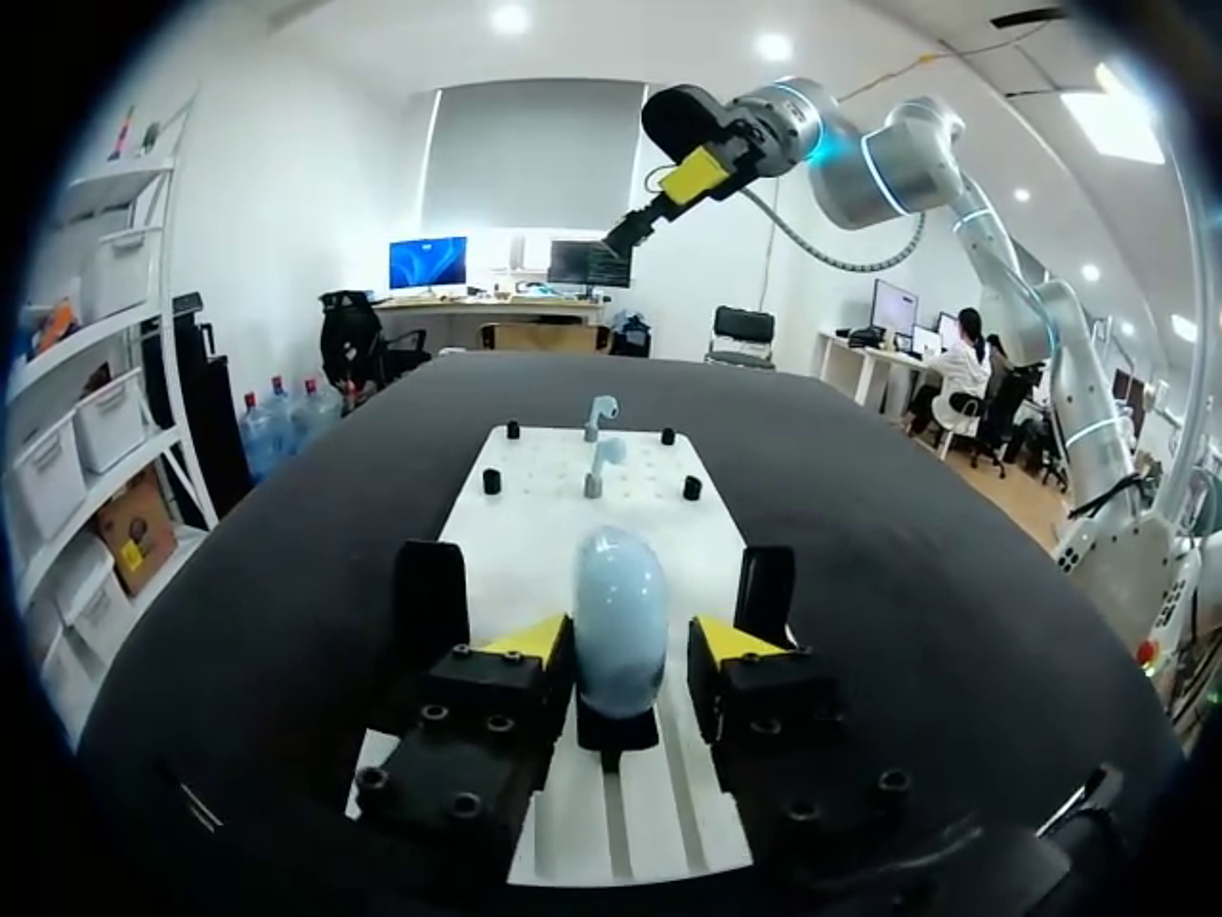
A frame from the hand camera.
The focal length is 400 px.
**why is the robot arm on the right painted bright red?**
it isn't red, the arm is silver grey with glowing blue rings.

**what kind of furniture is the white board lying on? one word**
table

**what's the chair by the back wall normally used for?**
sitting on

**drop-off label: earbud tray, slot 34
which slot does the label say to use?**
slot 34

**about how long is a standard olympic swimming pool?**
an olympic swimming pool is 50 metres long.

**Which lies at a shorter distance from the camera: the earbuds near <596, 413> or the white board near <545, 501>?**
The white board

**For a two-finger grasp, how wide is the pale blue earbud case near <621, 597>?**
Approximately 0.9 in

